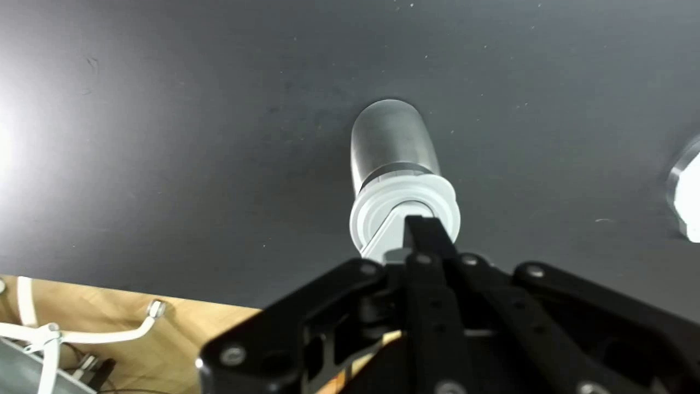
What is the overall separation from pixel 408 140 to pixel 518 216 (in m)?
0.288

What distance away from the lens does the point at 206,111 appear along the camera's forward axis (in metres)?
0.518

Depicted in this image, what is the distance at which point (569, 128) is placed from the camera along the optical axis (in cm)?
52.0

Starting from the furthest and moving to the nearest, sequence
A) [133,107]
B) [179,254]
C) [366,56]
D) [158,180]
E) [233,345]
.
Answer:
[179,254] > [158,180] > [133,107] > [366,56] > [233,345]

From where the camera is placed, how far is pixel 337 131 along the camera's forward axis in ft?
1.730

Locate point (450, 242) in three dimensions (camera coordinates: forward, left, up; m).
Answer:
(0.144, -0.036, -0.016)

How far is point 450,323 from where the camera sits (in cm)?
9.0

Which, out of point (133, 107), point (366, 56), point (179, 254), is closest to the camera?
point (366, 56)

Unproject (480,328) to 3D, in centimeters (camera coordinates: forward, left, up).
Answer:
(10.5, -3.4, -3.4)

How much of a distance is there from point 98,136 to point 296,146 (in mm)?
265

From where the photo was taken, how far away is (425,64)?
1.594 ft

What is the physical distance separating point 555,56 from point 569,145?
120 millimetres

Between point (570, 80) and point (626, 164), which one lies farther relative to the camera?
point (626, 164)

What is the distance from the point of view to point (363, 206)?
31.4cm

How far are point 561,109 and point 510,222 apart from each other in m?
0.170

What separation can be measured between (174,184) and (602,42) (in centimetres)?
57.8

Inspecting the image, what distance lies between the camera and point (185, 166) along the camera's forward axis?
55.5cm

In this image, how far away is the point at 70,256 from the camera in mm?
628

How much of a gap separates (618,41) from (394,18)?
265 millimetres

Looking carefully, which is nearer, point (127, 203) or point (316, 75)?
point (316, 75)

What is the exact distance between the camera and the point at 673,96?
498mm

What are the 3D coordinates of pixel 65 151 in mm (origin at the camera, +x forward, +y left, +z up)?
(548, 391, 64)

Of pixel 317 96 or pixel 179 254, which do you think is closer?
pixel 317 96
